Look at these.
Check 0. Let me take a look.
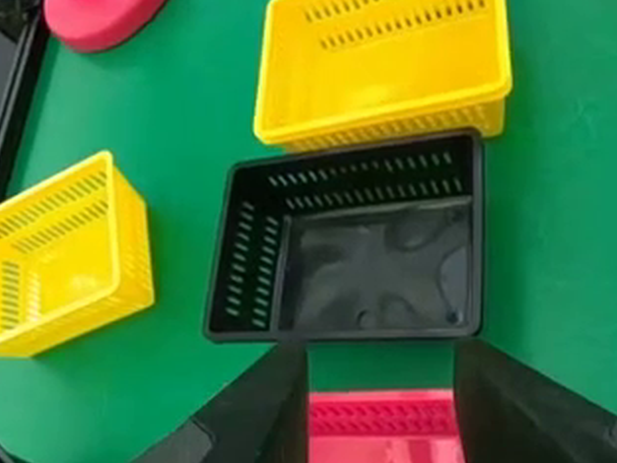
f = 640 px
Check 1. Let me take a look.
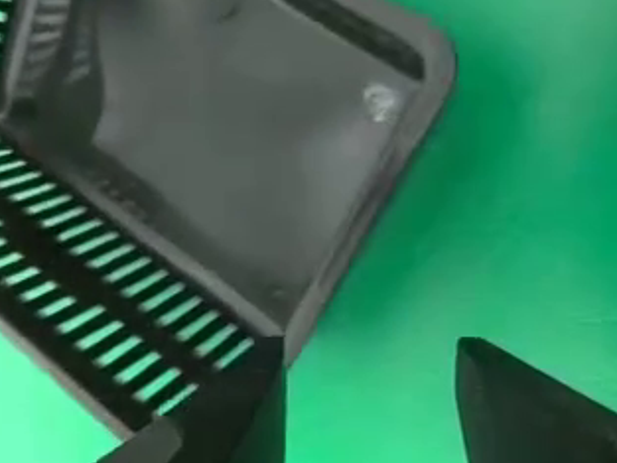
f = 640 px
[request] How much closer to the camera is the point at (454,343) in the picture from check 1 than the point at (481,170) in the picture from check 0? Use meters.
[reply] 0.158 m
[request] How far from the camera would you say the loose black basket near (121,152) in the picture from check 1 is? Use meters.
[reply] about 0.196 m
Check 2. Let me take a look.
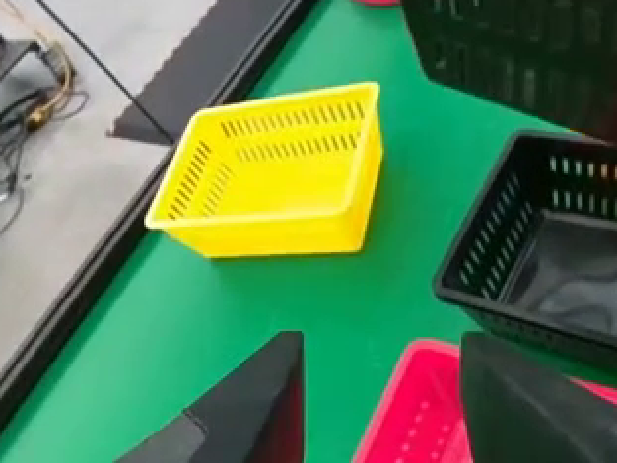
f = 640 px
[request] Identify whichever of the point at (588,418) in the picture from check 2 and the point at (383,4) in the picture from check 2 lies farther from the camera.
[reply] the point at (383,4) in the picture from check 2
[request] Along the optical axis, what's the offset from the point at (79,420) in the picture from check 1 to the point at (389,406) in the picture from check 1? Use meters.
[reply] about -0.057 m
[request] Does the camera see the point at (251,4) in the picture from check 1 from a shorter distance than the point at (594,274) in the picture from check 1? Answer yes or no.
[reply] no
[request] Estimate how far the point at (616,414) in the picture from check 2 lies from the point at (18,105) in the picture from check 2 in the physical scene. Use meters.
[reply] about 3.080 m
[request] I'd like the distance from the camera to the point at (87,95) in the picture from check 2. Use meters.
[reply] about 2.673 m
